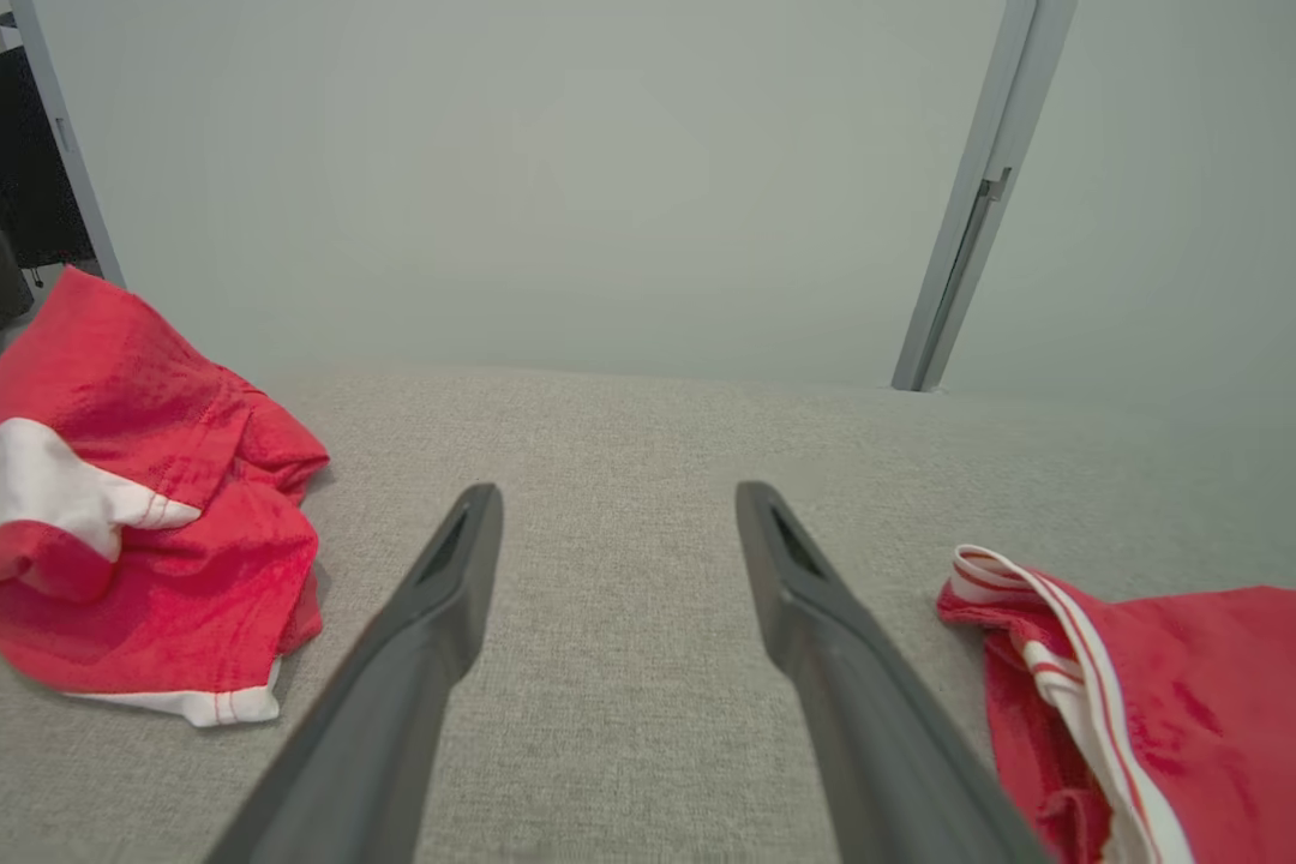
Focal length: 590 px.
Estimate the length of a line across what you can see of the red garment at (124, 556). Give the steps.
Physical size: about 14.8 cm
Endpoints: (50, 685), (232, 373)
Size in the image = sqrt((232 - 50)^2 + (685 - 373)^2) = 361 px
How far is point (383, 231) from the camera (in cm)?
66.7
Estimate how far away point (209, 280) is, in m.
0.702
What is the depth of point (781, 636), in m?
0.082
